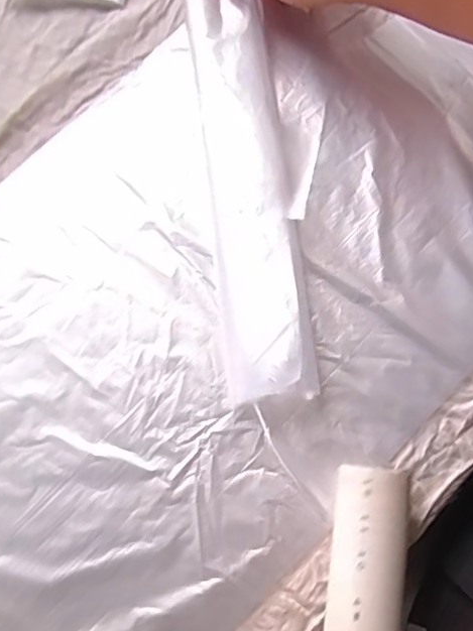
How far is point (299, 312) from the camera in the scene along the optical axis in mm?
334

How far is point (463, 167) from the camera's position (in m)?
0.38

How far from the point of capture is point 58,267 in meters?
0.38

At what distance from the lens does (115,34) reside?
426 mm

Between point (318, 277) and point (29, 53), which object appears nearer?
point (318, 277)

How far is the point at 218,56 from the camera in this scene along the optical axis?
0.40m

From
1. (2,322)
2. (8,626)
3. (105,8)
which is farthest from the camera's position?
(105,8)

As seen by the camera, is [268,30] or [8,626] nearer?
[8,626]

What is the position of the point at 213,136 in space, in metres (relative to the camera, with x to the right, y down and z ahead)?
(-0.013, -0.114, 0.390)

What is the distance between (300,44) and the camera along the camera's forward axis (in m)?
0.41

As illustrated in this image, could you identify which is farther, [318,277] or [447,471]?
[318,277]

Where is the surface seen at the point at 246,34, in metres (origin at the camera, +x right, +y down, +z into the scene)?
(0.008, -0.182, 0.401)

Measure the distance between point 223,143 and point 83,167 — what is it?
0.09 metres

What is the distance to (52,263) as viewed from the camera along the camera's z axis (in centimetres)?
38.5

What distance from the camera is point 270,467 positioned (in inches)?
13.17

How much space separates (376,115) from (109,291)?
21.0 centimetres

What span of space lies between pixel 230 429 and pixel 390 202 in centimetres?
17.9

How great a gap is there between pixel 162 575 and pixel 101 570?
1.41 inches

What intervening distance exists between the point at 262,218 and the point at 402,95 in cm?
13.7

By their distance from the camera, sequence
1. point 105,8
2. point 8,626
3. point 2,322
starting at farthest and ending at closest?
1. point 105,8
2. point 2,322
3. point 8,626

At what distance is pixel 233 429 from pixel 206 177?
16.3cm

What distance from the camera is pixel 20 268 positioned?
0.39 meters

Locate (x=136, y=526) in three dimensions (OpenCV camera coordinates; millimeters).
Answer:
(-58, 124, 333)
